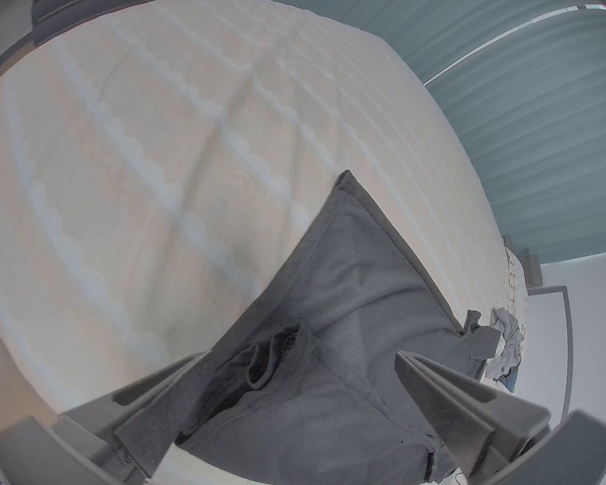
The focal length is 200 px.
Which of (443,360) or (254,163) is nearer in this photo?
(254,163)

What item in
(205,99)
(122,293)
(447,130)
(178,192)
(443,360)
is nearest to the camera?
(122,293)

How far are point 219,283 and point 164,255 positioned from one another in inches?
1.64

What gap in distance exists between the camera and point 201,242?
0.424ft

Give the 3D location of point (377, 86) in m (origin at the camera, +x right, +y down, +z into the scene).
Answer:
(0.169, -0.360, 0.375)

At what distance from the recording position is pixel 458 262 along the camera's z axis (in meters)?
0.358

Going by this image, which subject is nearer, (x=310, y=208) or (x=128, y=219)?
(x=128, y=219)

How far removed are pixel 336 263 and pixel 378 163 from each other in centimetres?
18.0

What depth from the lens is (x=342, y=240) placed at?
0.188 meters

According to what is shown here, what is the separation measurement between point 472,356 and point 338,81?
625 millimetres

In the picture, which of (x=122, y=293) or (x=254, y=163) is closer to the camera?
(x=122, y=293)

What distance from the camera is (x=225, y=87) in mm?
168

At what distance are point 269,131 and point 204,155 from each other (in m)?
0.072

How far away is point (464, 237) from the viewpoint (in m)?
0.420

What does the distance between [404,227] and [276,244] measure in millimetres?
197

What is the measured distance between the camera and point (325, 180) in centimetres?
20.4

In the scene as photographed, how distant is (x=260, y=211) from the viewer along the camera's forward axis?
0.158m

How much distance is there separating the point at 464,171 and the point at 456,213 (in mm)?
406

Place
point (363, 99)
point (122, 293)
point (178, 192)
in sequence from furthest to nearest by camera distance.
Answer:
point (363, 99), point (178, 192), point (122, 293)

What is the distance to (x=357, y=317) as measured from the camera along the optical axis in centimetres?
17.3

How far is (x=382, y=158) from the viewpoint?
0.277 m

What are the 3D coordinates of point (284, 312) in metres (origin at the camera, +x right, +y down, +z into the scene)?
(-0.014, 0.052, 0.142)

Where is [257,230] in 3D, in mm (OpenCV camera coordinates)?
(-35, -9, 153)
